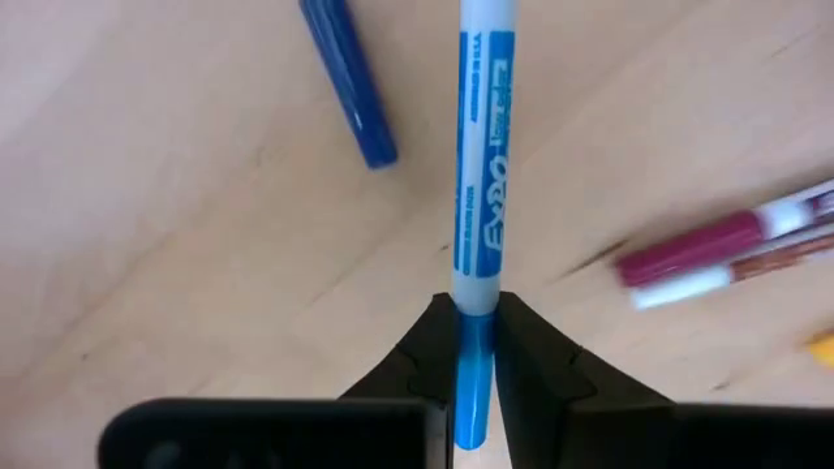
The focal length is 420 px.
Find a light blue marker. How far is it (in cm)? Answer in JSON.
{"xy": [485, 170], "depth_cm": 8.5}
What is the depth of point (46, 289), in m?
0.138
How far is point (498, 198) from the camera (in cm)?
8.8
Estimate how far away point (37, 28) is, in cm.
10.8
